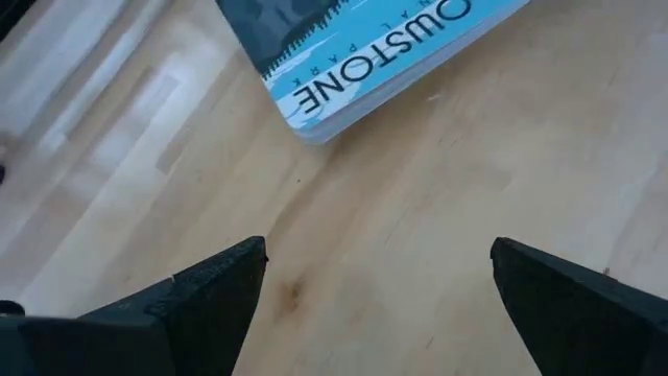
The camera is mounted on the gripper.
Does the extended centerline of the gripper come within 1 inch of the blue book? Nope.
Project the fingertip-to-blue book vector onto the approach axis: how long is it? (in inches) It's 3.3 inches.
